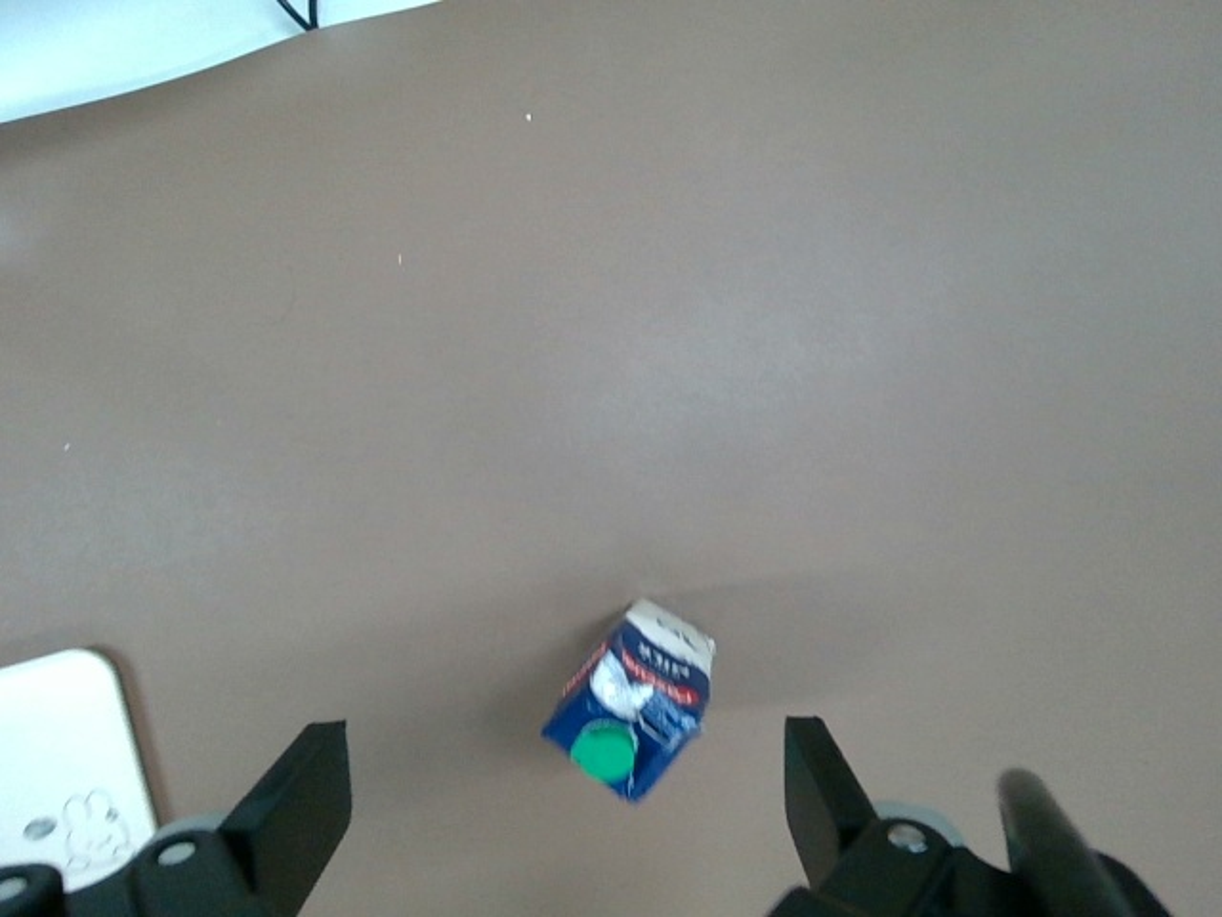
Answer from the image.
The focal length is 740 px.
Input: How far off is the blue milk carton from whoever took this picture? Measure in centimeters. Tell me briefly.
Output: Roughly 40.8cm.
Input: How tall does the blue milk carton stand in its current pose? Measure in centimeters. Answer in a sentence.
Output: It's 19.5cm tall.
